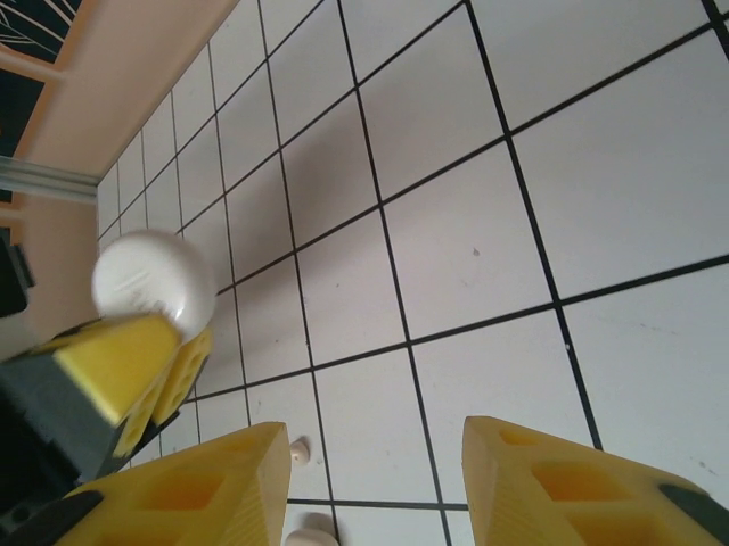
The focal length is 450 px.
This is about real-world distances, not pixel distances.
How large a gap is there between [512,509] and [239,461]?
0.042 meters

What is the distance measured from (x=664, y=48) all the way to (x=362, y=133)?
19.3 centimetres

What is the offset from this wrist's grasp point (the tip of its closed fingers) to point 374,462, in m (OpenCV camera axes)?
(0.005, 0.093, 0.216)

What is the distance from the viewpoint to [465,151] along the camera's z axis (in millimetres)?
276

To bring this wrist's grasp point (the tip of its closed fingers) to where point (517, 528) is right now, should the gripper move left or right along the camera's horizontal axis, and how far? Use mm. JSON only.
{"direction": "right", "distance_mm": 19}

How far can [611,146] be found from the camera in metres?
0.219

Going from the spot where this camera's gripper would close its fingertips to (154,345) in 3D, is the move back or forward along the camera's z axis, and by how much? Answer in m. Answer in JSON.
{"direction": "forward", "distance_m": 0.073}

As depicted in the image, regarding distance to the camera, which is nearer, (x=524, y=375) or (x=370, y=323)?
(x=524, y=375)

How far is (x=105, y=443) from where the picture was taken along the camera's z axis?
0.166m

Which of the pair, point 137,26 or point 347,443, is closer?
point 347,443

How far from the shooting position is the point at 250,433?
0.271 feet

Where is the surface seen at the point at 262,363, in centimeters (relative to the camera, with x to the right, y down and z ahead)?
(-9.2, 7.8, 40.7)

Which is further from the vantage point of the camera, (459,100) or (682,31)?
(459,100)

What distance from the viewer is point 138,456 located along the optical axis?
1.919ft

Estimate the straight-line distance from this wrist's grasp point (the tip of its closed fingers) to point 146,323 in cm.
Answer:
11.2

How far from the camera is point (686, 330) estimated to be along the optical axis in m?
0.193

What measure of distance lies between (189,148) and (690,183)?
0.505m

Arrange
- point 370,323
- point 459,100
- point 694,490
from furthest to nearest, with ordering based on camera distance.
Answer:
point 370,323 → point 459,100 → point 694,490

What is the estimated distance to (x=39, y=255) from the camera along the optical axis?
2.473 feet

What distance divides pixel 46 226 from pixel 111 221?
0.520 feet

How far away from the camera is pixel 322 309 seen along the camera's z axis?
1.167 feet

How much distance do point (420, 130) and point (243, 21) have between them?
29.4cm

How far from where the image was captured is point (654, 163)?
8.11 inches

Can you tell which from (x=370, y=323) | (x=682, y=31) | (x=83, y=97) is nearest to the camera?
(x=682, y=31)

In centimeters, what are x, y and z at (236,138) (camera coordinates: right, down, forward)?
(-13.2, -14.5, 46.4)

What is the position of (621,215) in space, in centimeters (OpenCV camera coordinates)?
(12.3, -3.0, 21.4)

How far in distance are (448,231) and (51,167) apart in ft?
2.617
